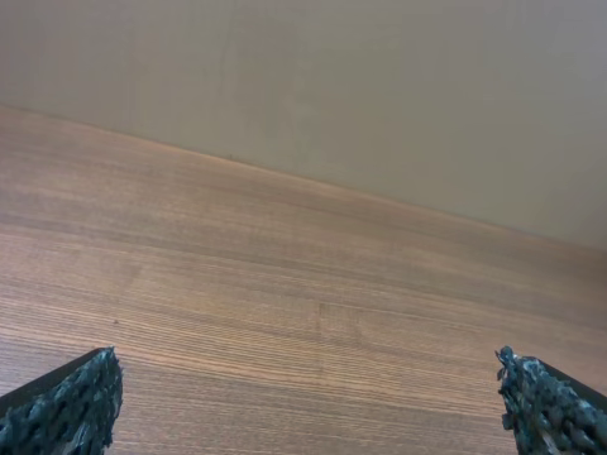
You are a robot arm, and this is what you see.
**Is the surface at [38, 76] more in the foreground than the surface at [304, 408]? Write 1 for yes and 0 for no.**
0

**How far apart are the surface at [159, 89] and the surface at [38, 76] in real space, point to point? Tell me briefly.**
approx 0.156 metres

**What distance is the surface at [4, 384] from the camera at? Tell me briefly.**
The depth is 0.244 metres.

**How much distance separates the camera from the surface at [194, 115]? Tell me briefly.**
0.579 metres.

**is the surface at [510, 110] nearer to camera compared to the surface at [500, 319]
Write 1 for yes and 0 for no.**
0

